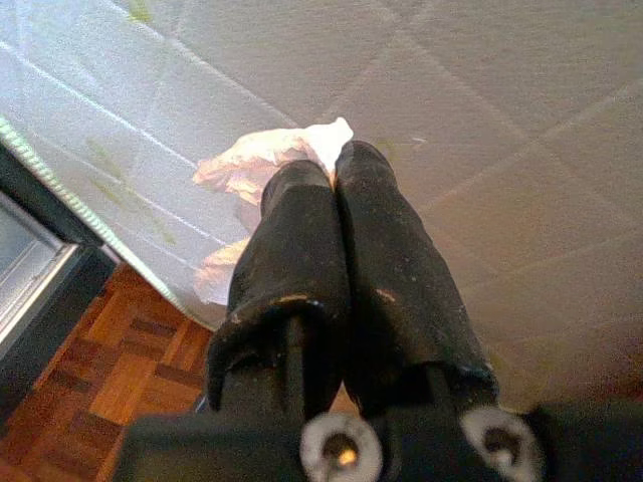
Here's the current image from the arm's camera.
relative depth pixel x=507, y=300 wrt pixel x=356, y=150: 281 millimetres
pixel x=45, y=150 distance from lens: 430 millimetres
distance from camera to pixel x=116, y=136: 365 millimetres
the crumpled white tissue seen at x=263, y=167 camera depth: 106 millimetres
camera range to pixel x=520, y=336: 415 millimetres
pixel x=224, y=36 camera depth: 248 millimetres
